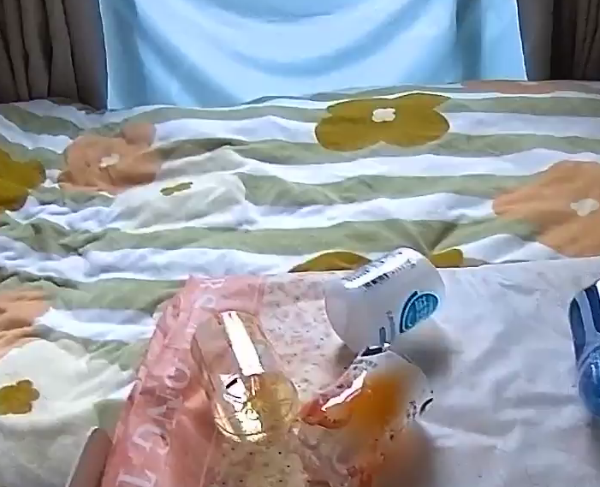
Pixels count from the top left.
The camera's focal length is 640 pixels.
Check: the surface at <304, 7> nearer than 3000 millimetres to camera? Answer in JSON.

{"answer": true}

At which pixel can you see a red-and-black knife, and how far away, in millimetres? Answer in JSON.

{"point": null, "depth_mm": null}

Where in the image can you see a floral-quilted bed? Answer in JSON.

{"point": [367, 158]}

Tell me the distance from the viewpoint to the surface at <562, 193>. Answer in millimetres. Answer in JSON.

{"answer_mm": 963}

